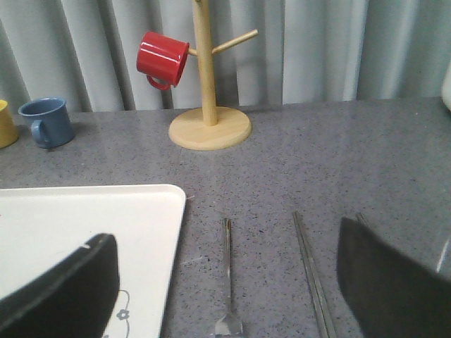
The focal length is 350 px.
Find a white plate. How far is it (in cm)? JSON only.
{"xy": [46, 222], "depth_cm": 44.0}
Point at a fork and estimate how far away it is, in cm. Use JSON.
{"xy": [229, 327], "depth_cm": 31.4}
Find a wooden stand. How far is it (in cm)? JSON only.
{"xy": [212, 127], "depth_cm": 61.2}
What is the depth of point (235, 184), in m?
0.49
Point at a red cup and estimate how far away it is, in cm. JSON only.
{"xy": [162, 54], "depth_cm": 52.5}
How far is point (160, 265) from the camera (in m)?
0.38
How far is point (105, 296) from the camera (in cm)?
10.5
